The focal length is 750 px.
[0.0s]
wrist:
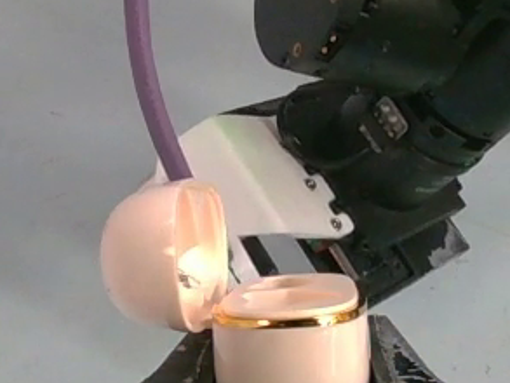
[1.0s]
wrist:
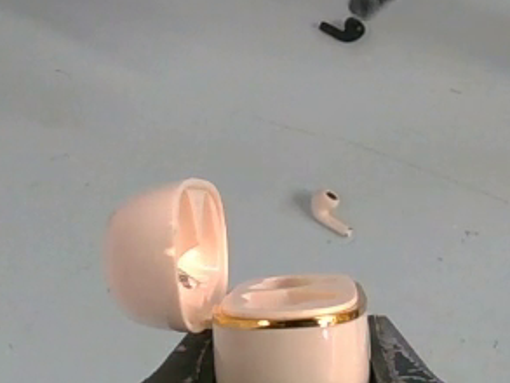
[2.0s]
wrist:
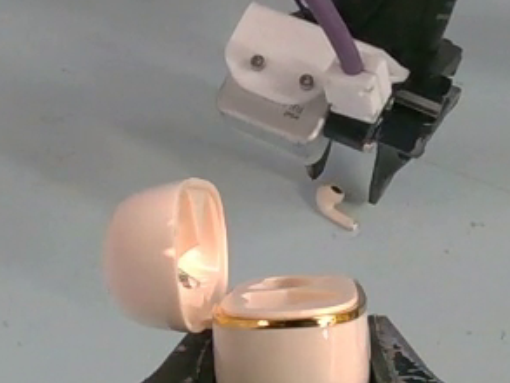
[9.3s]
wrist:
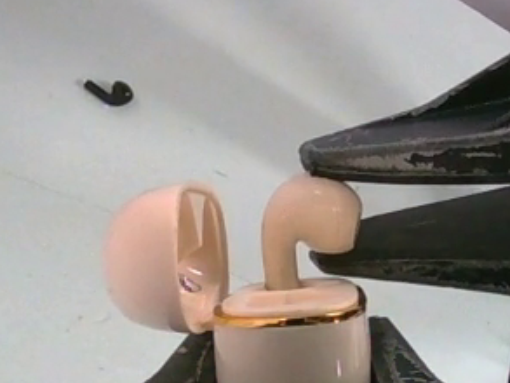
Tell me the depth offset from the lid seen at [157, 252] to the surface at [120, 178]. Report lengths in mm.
361

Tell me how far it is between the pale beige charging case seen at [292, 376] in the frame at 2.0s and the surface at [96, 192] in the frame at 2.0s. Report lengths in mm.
372

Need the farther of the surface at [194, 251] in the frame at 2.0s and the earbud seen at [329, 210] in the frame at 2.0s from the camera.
earbud seen at [329, 210] in the frame at 2.0s

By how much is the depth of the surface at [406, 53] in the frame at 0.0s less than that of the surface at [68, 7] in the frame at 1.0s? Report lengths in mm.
299

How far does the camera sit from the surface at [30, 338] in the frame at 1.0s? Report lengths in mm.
407

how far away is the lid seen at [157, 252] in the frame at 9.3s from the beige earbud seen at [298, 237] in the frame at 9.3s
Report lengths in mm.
42

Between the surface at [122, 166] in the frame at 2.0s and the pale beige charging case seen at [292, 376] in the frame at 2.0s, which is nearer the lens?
pale beige charging case seen at [292, 376] in the frame at 2.0s

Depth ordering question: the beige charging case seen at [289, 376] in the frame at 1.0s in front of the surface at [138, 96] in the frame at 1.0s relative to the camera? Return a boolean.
true

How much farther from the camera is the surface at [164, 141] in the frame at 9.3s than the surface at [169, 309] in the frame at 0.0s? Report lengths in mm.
388

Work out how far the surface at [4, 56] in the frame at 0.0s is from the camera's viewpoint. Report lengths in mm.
550

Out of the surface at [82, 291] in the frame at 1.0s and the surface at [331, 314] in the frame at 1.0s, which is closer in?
surface at [331, 314] in the frame at 1.0s

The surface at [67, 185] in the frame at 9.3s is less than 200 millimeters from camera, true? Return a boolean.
false

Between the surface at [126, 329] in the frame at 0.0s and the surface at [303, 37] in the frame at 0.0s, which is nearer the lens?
surface at [303, 37] in the frame at 0.0s

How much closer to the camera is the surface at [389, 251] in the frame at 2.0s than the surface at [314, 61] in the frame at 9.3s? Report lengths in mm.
175

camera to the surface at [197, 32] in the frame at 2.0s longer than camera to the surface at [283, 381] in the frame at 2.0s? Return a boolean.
true

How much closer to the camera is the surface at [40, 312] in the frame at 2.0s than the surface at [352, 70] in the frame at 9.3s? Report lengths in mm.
194

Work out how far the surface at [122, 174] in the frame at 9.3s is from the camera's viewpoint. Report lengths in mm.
465

